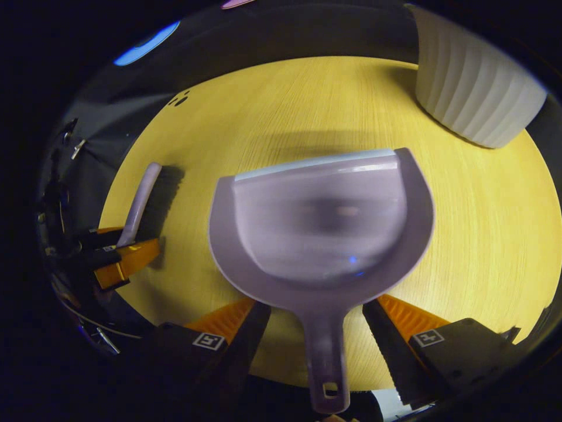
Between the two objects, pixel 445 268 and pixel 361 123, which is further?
pixel 361 123

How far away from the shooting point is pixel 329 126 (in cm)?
20.8

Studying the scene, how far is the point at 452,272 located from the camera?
11.6 centimetres

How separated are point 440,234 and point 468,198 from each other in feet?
0.222

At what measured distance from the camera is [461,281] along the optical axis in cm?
10.9

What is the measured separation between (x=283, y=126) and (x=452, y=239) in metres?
0.254

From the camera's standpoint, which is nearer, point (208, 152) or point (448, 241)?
point (448, 241)

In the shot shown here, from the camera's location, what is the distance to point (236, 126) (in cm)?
25.7

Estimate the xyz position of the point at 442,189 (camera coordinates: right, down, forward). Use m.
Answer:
(0.170, -0.029, 0.145)

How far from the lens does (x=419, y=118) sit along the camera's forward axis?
178 millimetres

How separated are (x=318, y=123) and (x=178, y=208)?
0.228 meters

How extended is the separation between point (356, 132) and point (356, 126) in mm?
12

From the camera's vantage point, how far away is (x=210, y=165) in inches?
9.56

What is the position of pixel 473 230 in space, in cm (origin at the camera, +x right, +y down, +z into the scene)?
(20.2, 2.2, 11.9)

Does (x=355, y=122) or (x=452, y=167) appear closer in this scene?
(x=452, y=167)

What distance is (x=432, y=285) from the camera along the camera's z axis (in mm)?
121

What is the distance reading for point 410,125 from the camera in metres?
0.178

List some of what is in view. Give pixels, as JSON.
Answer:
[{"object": "bin", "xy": [475, 93]}, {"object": "dustpan", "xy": [318, 225]}]
